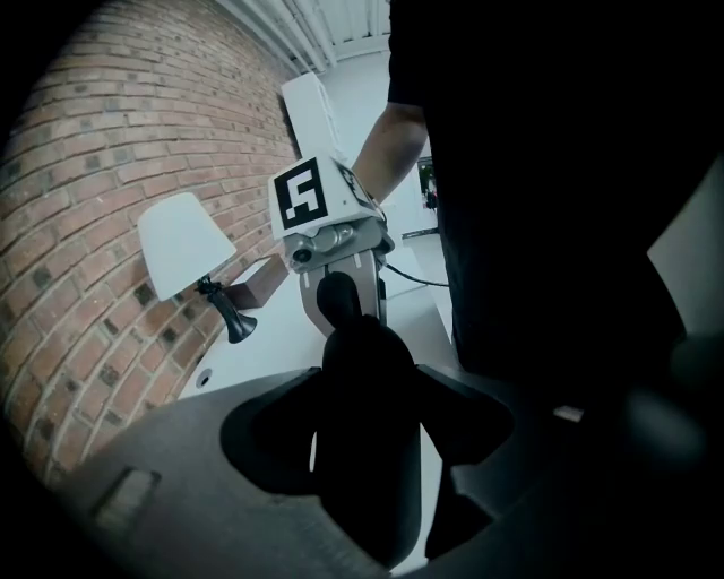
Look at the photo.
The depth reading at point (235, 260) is 53.8 centimetres.
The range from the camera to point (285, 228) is 14.3 centimetres.
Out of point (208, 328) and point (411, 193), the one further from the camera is point (411, 193).
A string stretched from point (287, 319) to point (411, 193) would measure 230.2 centimetres.
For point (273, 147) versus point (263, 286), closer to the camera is point (263, 286).
